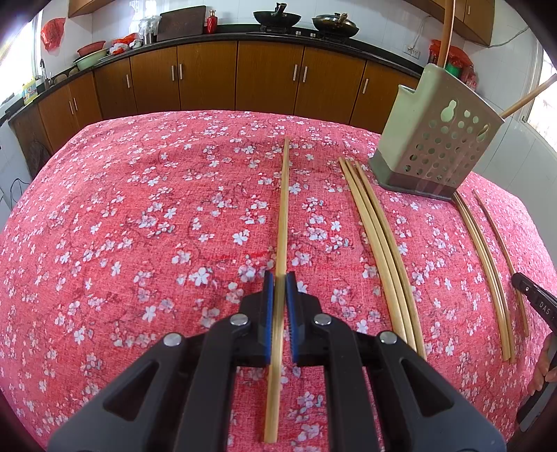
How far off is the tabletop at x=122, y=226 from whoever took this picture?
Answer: 134 millimeters
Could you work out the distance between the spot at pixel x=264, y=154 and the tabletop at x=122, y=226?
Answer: 149 millimeters
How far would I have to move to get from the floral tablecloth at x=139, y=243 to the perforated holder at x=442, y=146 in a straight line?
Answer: 278 millimeters
